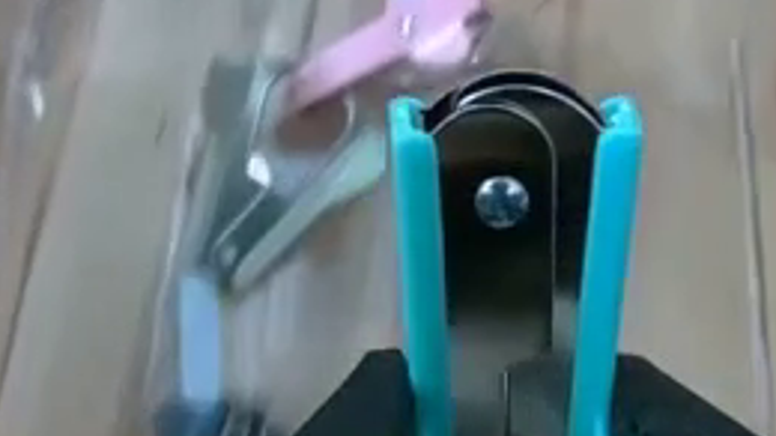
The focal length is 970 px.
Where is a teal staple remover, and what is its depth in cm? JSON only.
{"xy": [511, 156], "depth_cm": 9.3}
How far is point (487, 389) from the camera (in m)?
0.099
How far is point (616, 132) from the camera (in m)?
0.087
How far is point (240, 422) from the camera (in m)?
0.257
